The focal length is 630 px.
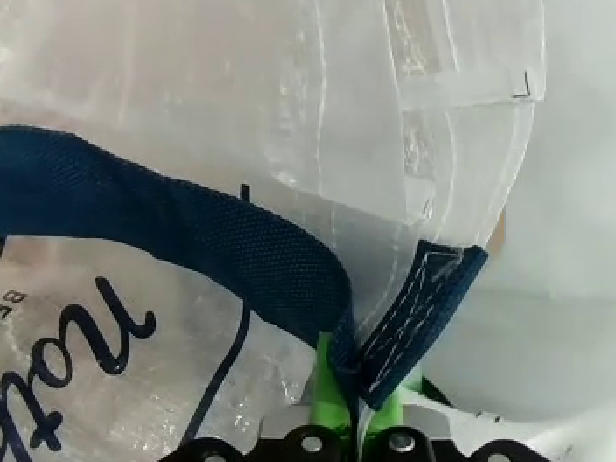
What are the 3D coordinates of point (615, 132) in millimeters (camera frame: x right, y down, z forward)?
(490, -154, 926)

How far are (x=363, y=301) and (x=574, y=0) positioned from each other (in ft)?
3.084

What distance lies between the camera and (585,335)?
0.978 m

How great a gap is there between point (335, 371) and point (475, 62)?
0.261ft

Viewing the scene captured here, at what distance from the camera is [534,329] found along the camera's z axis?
103.0 cm

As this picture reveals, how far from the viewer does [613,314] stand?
974mm

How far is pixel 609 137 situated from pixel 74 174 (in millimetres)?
933

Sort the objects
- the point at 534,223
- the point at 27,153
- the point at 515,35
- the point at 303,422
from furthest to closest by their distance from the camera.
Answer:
the point at 534,223, the point at 27,153, the point at 515,35, the point at 303,422

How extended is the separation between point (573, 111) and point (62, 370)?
948 mm

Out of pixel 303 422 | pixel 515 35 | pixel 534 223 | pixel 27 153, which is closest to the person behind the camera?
pixel 303 422

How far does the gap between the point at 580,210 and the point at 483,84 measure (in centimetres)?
96.0

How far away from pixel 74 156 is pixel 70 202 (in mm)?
16

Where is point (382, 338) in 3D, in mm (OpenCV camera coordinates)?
(16, 23, 136)

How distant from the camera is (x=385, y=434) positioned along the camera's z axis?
11.0 cm

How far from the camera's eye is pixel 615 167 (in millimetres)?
944

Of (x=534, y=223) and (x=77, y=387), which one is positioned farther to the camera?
(x=534, y=223)

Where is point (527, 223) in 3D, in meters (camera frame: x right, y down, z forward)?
(0.390, -0.011, 1.088)

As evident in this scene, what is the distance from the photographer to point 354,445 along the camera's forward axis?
117 mm

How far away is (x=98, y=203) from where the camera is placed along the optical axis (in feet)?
0.657

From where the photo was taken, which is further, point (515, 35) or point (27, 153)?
point (27, 153)

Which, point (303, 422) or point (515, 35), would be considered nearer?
point (303, 422)

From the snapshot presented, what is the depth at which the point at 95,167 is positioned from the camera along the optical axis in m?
0.196

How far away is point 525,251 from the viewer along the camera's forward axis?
3.633ft
